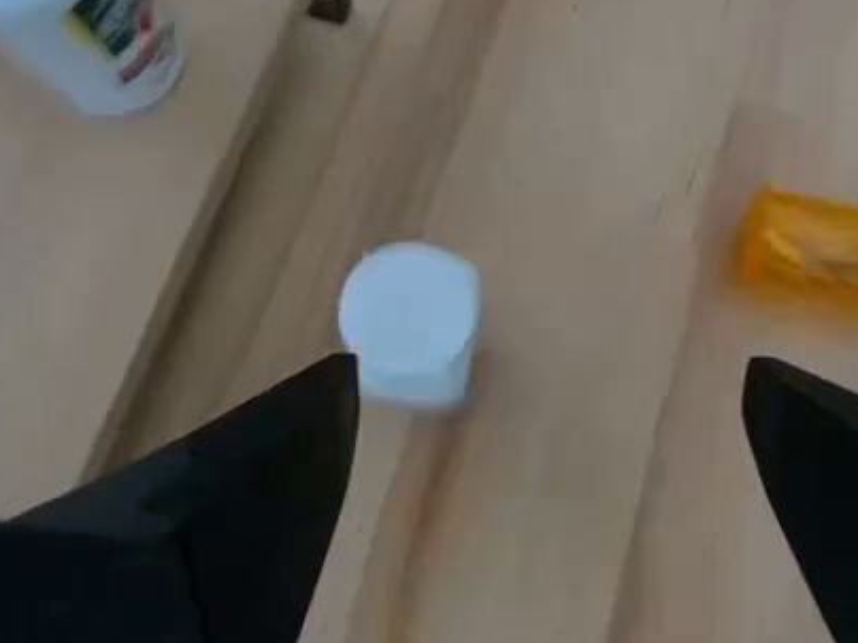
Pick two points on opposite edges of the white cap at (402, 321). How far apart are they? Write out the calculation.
Physical size: about 3.8 cm
Edge pixels: (340, 309), (476, 336)
Size in pixels = sqrt((476 - 340)^2 + (336 - 309)^2) = 139 px
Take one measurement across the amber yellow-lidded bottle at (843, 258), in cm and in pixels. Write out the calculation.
Physical size: about 4.0 cm
Edge pixels: (833, 310), (853, 207)
Size in pixels = sqrt((853 - 833)^2 + (310 - 207)^2) = 105 px
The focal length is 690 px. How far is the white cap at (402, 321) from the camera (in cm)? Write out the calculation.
Distance = focal length * physical size / size in pixels = 690 * 3.8 / 139 = 18.9 cm
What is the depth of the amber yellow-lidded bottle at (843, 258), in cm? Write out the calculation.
Distance = focal length * physical size / size in pixels = 690 * 4.0 / 105 = 26.3 cm
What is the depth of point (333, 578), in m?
0.256
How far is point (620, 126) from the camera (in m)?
0.303
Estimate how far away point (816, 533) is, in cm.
8.9
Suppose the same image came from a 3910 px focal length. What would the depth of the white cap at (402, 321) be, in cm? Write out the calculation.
Distance = focal length * physical size / size in pixels = 3910 * 3.8 / 139 = 106.9 cm
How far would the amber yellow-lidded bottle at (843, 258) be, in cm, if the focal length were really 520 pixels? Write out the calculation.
Distance = focal length * physical size / size in pixels = 520 * 4.0 / 105 = 19.8 cm
